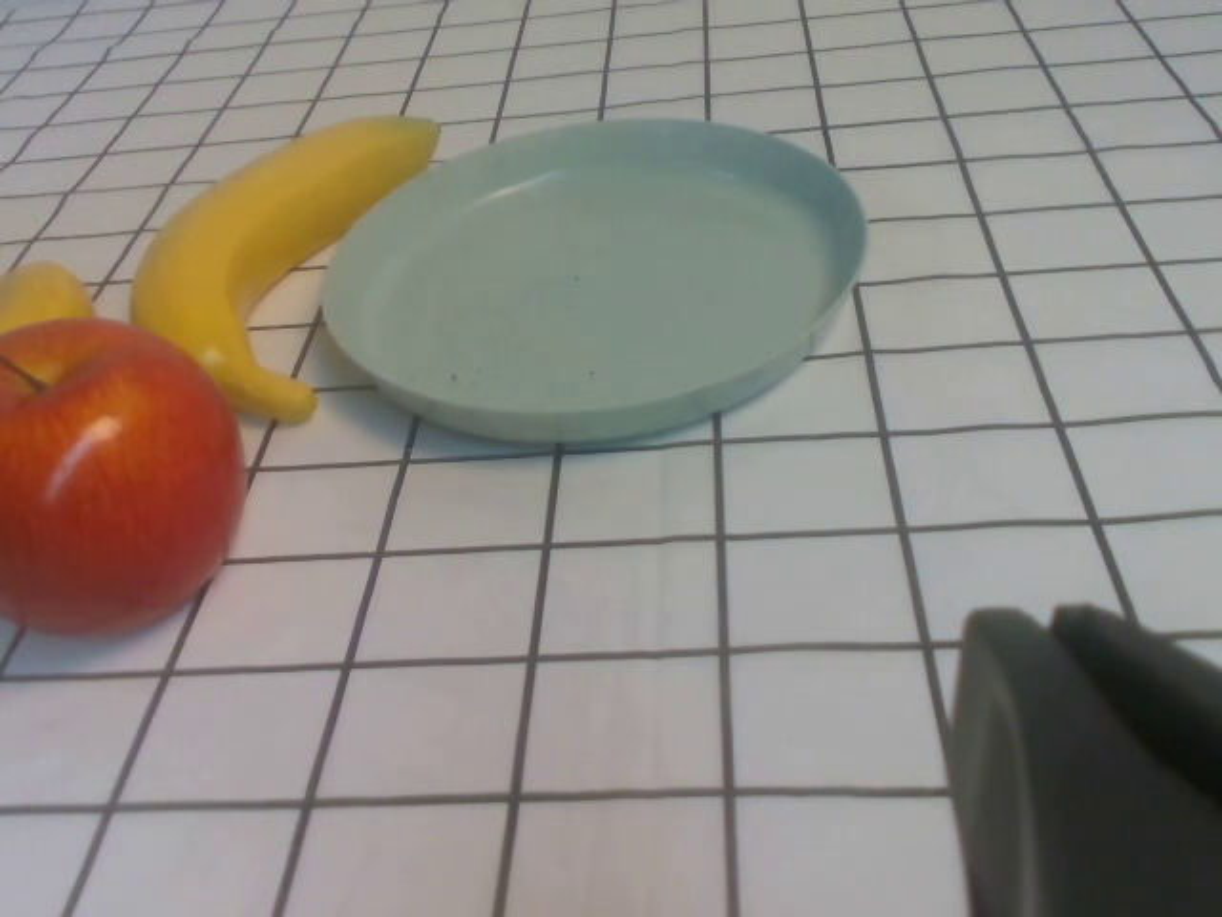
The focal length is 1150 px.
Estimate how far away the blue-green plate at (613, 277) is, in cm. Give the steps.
True size ≈ 18.1 cm
Edge pixels: (325, 312), (864, 252)
Size in pixels = √((864 - 325)² + (312 - 252)²) = 542 px
Distance = focal length · true size / size in pixels = 1150 · 18.1 / 542 = 38.4 cm
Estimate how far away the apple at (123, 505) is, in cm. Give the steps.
True size ≈ 8.1 cm
Edge pixels: (123, 323), (123, 629)
Size in pixels = 629 - 323 = 306 px
Distance = focal length · true size / size in pixels = 1150 · 8.1 / 306 = 30.4 cm
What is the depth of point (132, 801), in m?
0.274
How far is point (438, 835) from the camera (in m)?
0.257
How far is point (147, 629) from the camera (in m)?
0.315
